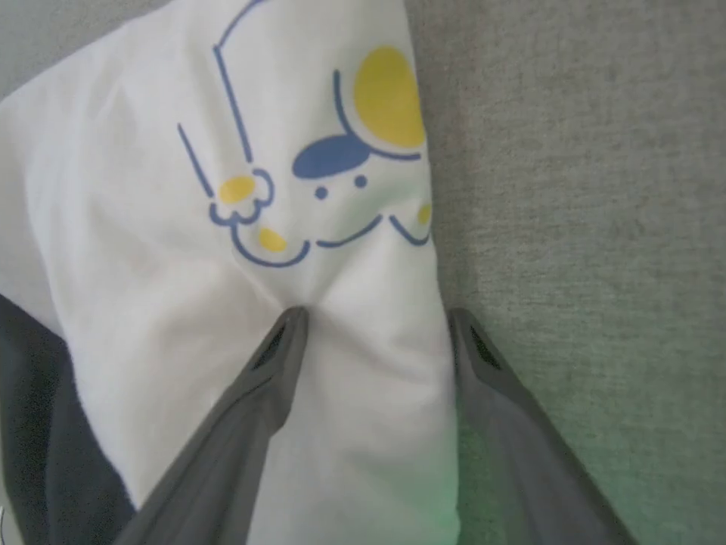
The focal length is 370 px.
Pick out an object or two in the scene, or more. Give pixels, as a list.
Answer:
- small drawing (327, 158)
- shirt (146, 250)

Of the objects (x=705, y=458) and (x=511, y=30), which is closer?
(x=705, y=458)

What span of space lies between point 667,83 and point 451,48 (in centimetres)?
5.5

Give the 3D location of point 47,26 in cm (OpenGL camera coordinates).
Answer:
(-19.2, 15.0, -22.2)

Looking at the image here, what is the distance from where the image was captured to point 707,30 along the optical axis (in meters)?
0.080

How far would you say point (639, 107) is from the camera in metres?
0.084

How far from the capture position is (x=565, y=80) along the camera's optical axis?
0.091m

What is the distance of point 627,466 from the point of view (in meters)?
0.079

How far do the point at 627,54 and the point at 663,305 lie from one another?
0.061 meters

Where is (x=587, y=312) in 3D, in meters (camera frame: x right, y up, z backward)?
(0.052, -0.010, -0.085)

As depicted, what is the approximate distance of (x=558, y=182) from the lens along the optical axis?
3.52 inches

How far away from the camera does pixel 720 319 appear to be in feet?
0.242

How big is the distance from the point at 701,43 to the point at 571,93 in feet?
0.098

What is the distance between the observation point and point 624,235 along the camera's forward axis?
83 mm

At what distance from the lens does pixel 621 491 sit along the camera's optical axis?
0.079 metres

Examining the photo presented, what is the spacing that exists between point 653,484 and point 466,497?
0.044 m
